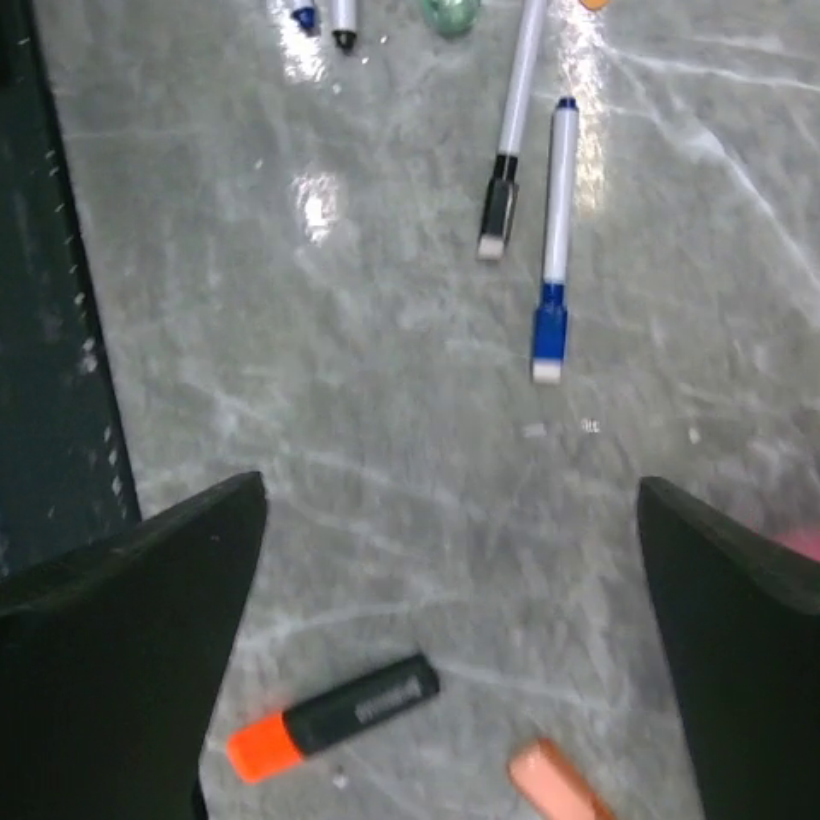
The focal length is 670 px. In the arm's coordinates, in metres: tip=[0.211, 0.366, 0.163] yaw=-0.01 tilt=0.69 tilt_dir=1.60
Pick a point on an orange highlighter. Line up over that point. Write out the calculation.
Orange highlighter: pixel (262, 750)
Where the gripper would land: (473, 387)
Gap right in the image ≈ -0.101 m
Gap up in the image ≈ -0.174 m
Image right, in the arm's axes = (cos(yaw), sin(yaw)) = (cos(-0.01), sin(-0.01)) = (1.000, -0.010)
Image up, in the arm's axes = (-sin(yaw), cos(yaw)) = (0.010, 1.000)
Move = gap right · image right + gap up · image up = -0.101 · (1.000, -0.010) + (-0.174) · (0.010, 1.000) = (-0.103, -0.173) m
New position = tip + move = (0.211, 0.366) + (-0.103, -0.173) = (0.108, 0.193) m
Distance to move = √((-0.103)² + (-0.173)²) = 0.201 m
Lined up before the move (within 0.02 m)? 0.201 ≥ 0.02, so no
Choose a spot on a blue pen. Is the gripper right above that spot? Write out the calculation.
Blue pen: pixel (550, 316)
Where the gripper would land: (473, 387)
Gap right in the image ≈ 0.033 m
Gap up in the image ≈ 0.031 m
Image right, in the arm's axes = (cos(yaw), sin(yaw)) = (cos(-0.01), sin(-0.01)) = (1.000, -0.010)
Image up, in the arm's axes = (-sin(yaw), cos(yaw)) = (0.010, 1.000)
Move = gap right · image right + gap up · image up = 0.033 · (1.000, -0.010) + 0.031 · (0.010, 1.000) = (0.033, 0.031) m
New position = tip + move = (0.211, 0.366) + (0.033, 0.031) = (0.244, 0.397) m
Distance to move = √(0.033² + 0.031²) = 0.045 m
Lined up (within 0.02 m)? 0.045 ≥ 0.02, so no
